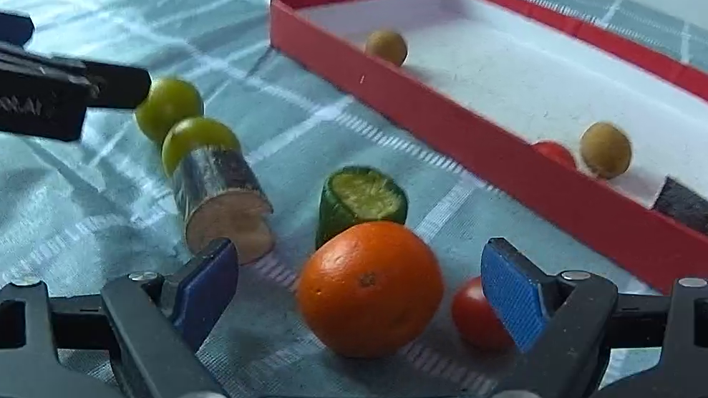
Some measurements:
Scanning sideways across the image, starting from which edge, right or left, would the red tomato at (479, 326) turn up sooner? Right
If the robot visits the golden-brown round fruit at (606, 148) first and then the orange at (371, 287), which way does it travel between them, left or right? Left
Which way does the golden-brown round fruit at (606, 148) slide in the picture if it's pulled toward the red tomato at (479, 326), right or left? Left
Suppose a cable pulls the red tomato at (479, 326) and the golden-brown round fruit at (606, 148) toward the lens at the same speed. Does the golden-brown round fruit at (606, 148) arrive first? No
